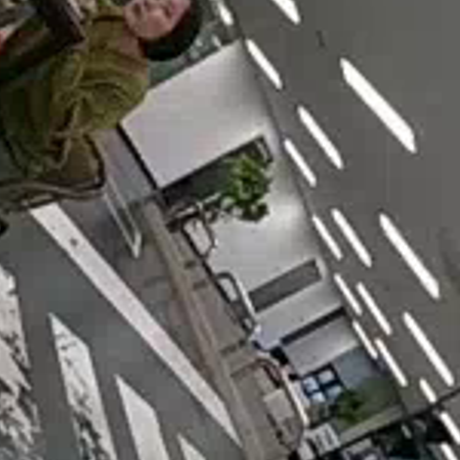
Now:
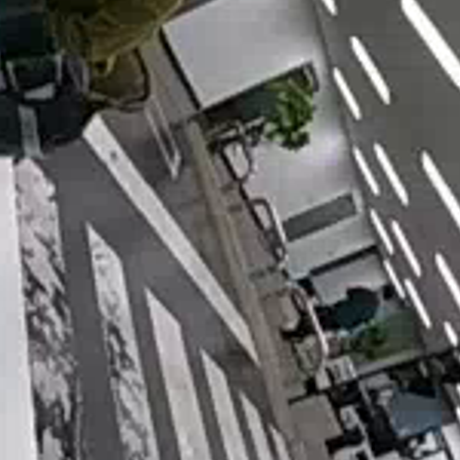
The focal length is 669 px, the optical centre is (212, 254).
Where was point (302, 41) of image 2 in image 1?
[251, 115]
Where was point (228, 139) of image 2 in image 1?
[187, 216]
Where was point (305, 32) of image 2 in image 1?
[253, 106]
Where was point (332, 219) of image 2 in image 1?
[298, 286]
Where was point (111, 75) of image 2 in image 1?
[66, 165]
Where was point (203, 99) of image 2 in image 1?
[160, 179]
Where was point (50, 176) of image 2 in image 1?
[9, 269]
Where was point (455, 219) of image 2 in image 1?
[419, 276]
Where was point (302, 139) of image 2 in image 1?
[260, 211]
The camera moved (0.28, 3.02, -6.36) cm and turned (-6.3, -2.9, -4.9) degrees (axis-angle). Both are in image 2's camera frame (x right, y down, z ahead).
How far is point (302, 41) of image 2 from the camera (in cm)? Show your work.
In image 1: (251, 115)
Lens distortion: small
Without the rotation = (251, 115) rotated by (6.3, 2.9, 4.9) degrees = (302, 41)
Disparity in x = 302 − 302 = 0 px, too small to triangulate
Depth by eye ≈ 826.3 cm
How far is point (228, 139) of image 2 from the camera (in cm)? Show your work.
In image 1: (187, 216)
Lens distortion: small
Without the rotation = (187, 216) rotated by (6.3, 2.9, 4.9) degrees = (227, 141)
Disparity in y = 141 − 139 = 2 px, too small to triangulate
Depth by eye ≈ 846.1 cm
